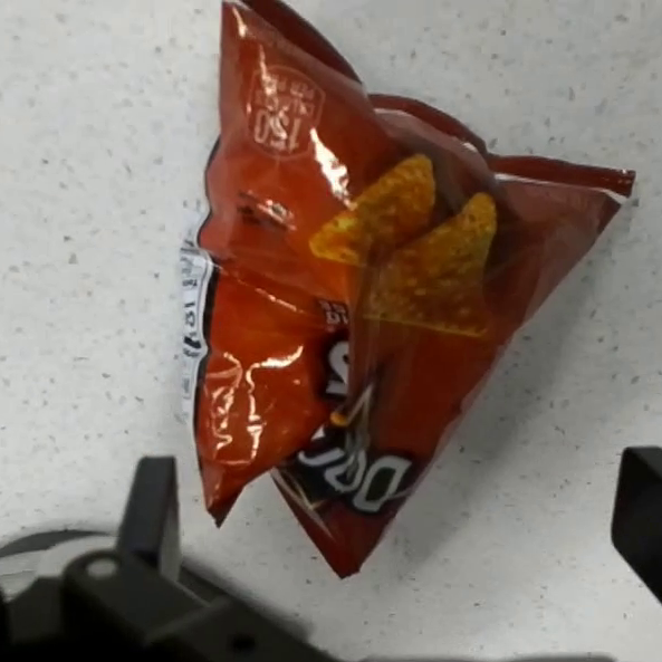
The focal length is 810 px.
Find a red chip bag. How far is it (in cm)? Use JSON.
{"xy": [387, 241], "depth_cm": 19.8}
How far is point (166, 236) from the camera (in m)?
0.25
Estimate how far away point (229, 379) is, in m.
0.23
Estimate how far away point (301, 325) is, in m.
0.22
